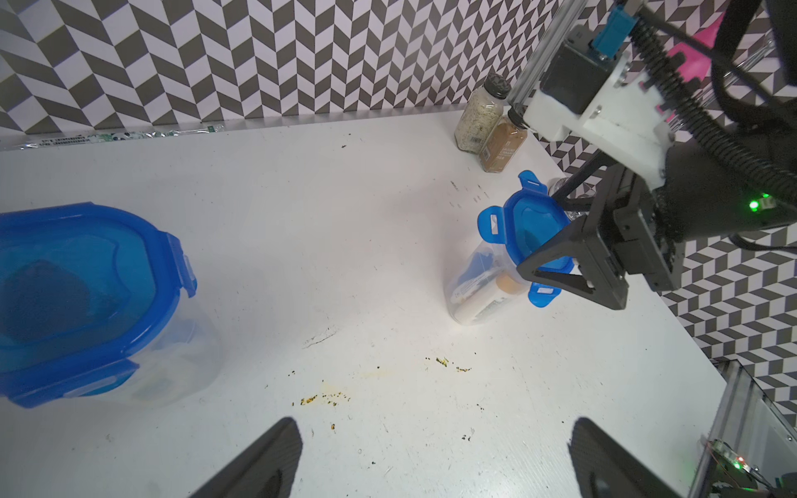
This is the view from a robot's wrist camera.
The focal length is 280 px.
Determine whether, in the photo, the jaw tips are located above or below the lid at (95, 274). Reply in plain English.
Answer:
The jaw tips appear below the lid at (95, 274) in the photo.
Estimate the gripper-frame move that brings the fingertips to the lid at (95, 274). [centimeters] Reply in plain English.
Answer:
Seen from the gripper's frame, the fingertips reach the lid at (95, 274) by moving 15.5 cm left, 2.6 cm up and 5.4 cm forward.
